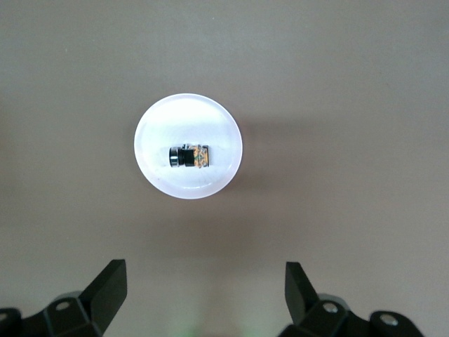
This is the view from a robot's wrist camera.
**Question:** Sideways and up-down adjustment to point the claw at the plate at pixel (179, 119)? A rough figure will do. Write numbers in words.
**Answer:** seven centimetres to the left / eleven centimetres up

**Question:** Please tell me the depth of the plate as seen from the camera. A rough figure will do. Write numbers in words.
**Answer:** forty-seven centimetres

